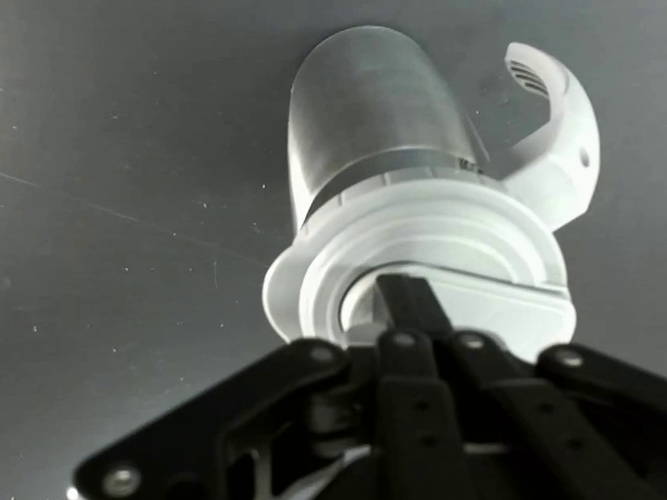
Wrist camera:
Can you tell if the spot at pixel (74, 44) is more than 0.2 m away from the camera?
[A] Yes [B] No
A
